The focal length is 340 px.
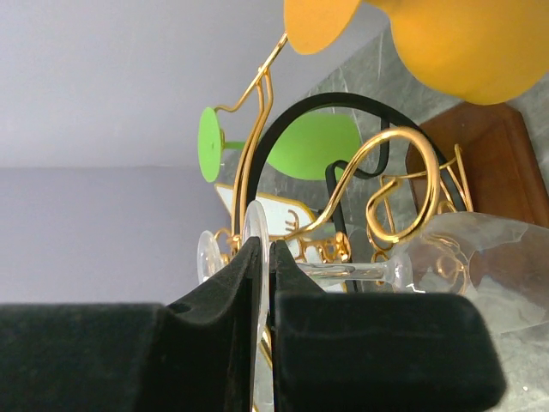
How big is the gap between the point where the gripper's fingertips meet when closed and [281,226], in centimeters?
37.4

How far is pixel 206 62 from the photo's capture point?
0.50 meters

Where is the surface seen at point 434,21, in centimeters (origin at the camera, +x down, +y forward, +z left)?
(-10.1, 18.5, -8.5)

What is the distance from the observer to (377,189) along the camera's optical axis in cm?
49.5

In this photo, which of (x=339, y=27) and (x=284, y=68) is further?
(x=284, y=68)

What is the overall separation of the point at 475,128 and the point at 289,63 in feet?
0.97

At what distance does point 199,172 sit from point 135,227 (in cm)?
23.6

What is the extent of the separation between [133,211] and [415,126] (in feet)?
2.52

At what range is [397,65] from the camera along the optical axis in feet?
1.48

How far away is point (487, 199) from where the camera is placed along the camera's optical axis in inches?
13.59

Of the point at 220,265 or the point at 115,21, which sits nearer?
the point at 220,265

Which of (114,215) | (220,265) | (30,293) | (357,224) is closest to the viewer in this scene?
(220,265)

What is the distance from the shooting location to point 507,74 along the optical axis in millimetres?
208

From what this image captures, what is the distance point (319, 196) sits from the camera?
24.09 inches

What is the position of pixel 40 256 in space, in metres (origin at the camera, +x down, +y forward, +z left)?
(0.122, 0.771, 0.555)

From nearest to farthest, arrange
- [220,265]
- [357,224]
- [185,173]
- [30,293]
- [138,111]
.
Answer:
[220,265] < [357,224] < [138,111] < [30,293] < [185,173]

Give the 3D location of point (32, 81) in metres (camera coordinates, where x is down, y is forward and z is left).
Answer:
(-0.172, 0.469, 0.350)

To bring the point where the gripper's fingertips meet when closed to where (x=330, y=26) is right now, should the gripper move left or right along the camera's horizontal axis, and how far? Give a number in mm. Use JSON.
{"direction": "right", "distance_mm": 27}

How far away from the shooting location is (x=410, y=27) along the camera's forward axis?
7.48 inches

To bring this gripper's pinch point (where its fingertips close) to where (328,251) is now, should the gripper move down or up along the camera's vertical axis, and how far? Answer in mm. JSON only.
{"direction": "down", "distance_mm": 20}

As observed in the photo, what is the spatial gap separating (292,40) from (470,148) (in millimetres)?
265

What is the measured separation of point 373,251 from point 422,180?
137 millimetres

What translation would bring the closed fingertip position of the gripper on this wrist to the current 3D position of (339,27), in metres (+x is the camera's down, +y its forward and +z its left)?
(-0.101, 0.010, -0.031)

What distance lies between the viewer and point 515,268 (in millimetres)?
166

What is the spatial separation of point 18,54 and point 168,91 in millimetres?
200

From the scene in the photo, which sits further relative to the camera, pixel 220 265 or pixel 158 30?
pixel 158 30

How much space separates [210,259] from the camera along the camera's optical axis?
302 mm
